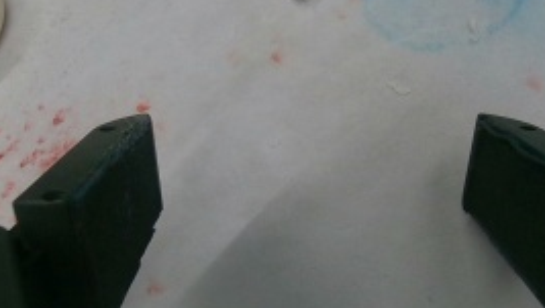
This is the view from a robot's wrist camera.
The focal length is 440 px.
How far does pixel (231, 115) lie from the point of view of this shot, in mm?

It's roughly 133 mm from the lens.

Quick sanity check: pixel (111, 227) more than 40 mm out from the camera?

yes

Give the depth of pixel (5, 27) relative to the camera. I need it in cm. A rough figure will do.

Maybe 19 cm.

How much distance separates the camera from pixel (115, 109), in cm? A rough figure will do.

Looks like 15 cm.

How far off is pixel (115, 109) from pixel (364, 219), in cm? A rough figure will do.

It's about 9 cm.

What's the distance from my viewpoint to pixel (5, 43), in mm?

Estimated at 181 mm.

